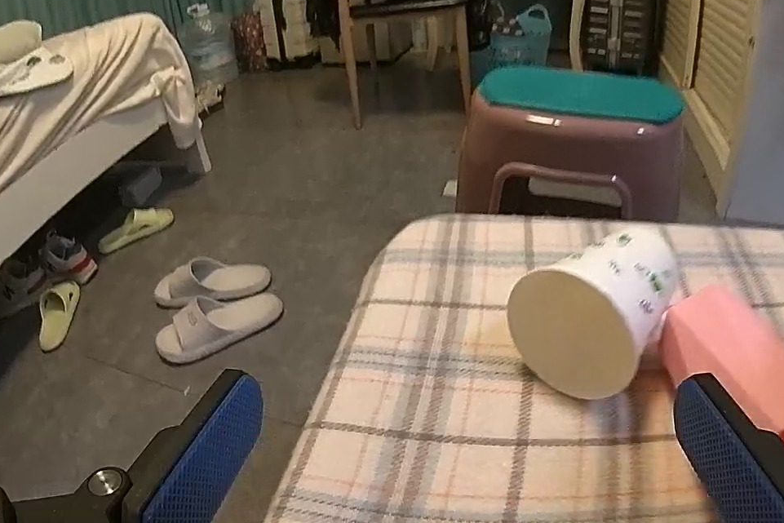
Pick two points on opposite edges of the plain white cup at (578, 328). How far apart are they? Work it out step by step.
Physical span ~ 9.0 cm
Endpoints: (521, 357), (677, 281)
Span in pixels = sqrt((677 - 521)**2 + (357 - 281)**2) = 174 px
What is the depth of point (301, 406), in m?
0.837
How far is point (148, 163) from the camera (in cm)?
153.2
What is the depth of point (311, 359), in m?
0.928
